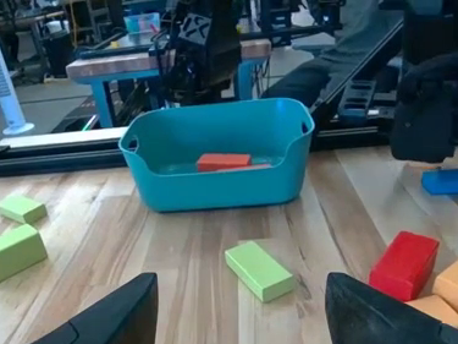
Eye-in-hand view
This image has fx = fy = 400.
Question: 76 millimeters wide hole, the teal bin near column 215, row 190 pass or not
Reply YES or NO.
Answer: NO

Question: Please work out how wide the painted block near column 261, row 269 is. Use mm.
Answer: 33 millimeters

Question: Compare the painted block near column 261, row 269 with the teal bin near column 215, row 190: which one is closer to the camera?
Answer: the painted block

